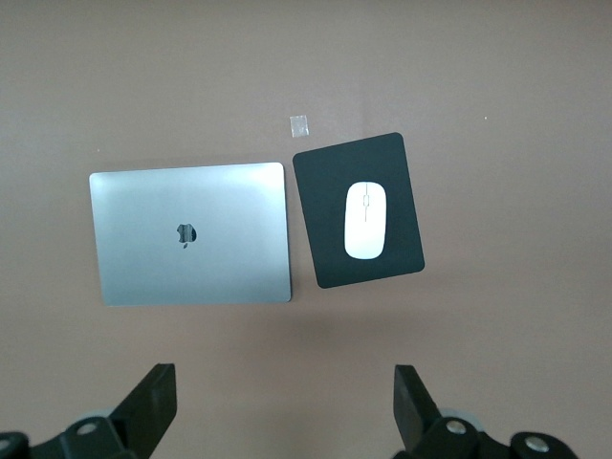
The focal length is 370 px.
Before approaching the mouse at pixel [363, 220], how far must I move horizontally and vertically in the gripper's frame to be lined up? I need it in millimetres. Move 91 mm right and 48 mm up.
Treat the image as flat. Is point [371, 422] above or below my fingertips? Point [371, 422] appears below the fingertips in the image.
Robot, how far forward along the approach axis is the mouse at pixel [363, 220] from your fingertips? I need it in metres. 0.390 m or so.
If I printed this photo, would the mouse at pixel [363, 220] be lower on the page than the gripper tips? No.
